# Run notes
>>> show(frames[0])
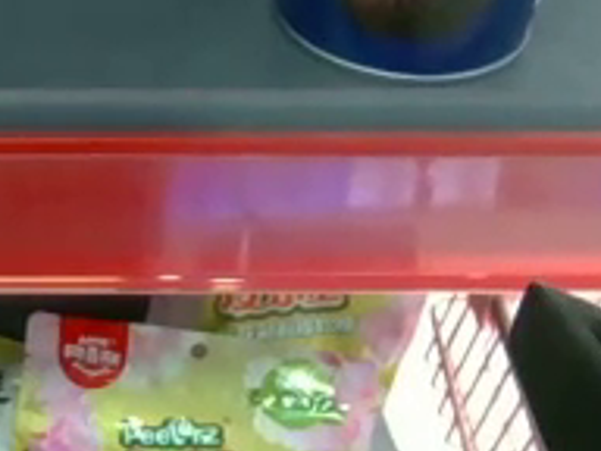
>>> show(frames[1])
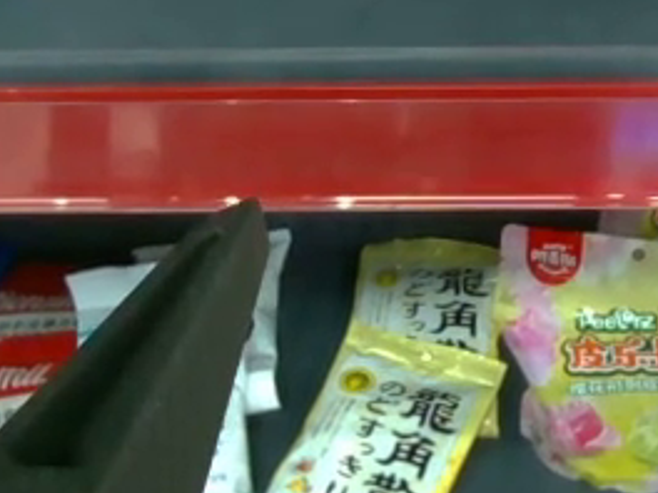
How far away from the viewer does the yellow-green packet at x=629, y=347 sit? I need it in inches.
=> 19.2
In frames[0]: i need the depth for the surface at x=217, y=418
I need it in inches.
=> 19.9
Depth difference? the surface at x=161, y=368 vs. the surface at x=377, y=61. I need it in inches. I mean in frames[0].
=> 9.3
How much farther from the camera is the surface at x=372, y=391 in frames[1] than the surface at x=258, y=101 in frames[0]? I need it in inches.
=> 15.4
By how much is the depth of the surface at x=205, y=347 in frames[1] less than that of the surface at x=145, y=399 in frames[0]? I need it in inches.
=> 15.6
